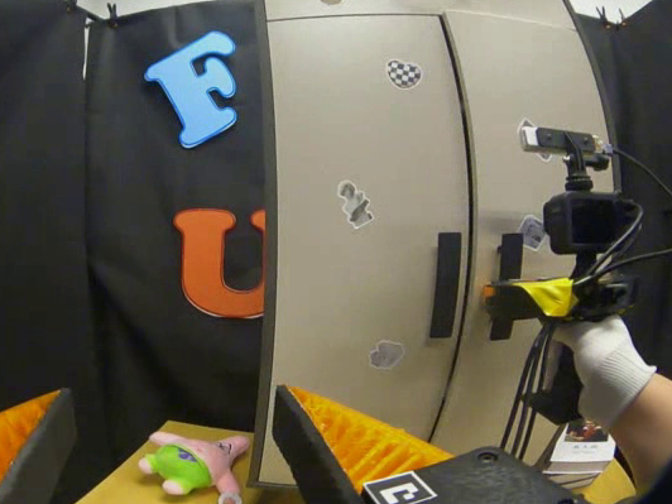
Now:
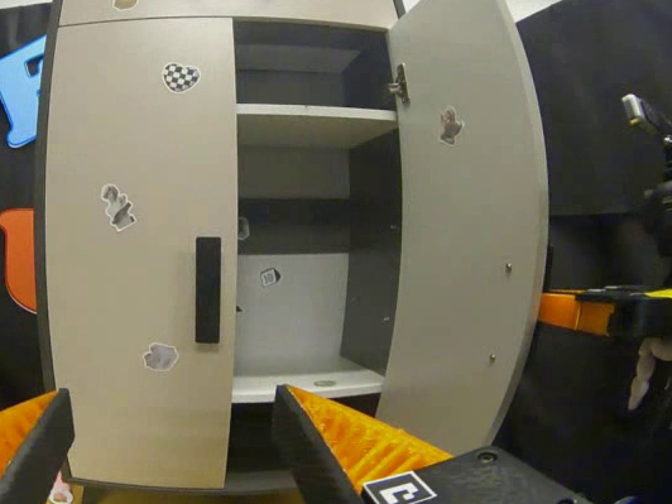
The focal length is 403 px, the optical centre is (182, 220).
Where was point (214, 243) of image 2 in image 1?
[455, 238]
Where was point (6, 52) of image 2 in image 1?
[169, 52]
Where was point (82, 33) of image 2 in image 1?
[294, 28]
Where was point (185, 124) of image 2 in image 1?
[414, 120]
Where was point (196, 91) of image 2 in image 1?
[421, 88]
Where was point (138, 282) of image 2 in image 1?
[374, 280]
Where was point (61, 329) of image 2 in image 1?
[285, 328]
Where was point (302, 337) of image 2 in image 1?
hidden
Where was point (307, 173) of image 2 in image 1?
hidden
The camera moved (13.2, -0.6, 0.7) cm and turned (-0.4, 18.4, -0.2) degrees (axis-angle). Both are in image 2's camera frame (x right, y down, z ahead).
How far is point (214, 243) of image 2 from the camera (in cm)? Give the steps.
Match in image 1: (455, 238)
Lens distortion: too large to triangulate
Depth ~ 46.3 cm
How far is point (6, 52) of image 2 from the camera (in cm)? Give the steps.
Match in image 1: (169, 52)
Lens distortion: too large to triangulate
Depth ~ 94.0 cm
